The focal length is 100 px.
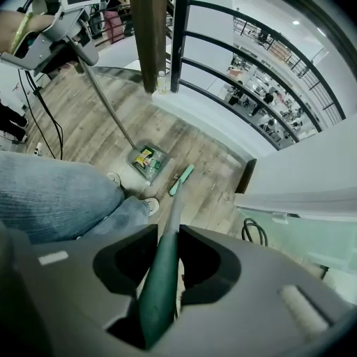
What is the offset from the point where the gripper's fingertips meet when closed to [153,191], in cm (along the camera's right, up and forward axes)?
(-16.7, -4.6, 65.8)

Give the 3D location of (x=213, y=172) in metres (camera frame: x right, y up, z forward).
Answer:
(0.282, 0.048, 0.844)

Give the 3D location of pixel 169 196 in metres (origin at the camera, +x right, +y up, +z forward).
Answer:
(-0.064, -0.138, 0.775)

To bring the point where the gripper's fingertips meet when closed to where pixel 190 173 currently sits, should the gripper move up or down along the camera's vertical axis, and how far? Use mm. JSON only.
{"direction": "up", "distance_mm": 85}

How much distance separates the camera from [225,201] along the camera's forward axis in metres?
0.827

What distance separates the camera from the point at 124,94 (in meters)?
0.843

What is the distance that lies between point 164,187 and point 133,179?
0.811ft

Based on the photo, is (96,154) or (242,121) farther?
(242,121)

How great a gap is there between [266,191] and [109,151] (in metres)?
1.168

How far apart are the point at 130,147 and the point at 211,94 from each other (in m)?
0.763

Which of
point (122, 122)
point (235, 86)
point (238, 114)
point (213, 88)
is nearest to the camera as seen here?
point (235, 86)

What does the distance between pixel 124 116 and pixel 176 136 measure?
529 millimetres

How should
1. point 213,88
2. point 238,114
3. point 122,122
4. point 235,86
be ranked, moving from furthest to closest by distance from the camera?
1. point 213,88
2. point 122,122
3. point 238,114
4. point 235,86

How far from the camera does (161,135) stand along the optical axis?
0.829 m

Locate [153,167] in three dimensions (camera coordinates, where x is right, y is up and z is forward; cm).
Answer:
(-18.9, 8.8, 78.7)

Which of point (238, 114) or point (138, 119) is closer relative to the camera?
point (238, 114)

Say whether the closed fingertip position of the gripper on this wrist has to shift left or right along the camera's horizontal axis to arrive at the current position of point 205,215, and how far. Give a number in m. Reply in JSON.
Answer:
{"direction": "right", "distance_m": 0.232}

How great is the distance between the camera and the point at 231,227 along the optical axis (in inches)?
31.73

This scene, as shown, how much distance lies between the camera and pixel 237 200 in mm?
812

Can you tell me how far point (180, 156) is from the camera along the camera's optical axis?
826mm

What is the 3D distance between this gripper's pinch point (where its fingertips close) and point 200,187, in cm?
73.2

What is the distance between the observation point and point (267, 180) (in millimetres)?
583

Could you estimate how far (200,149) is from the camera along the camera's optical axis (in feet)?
2.812

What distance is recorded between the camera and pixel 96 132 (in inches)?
29.82

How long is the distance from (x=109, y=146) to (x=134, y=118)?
33.8 centimetres

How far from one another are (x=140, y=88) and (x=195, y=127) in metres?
0.766
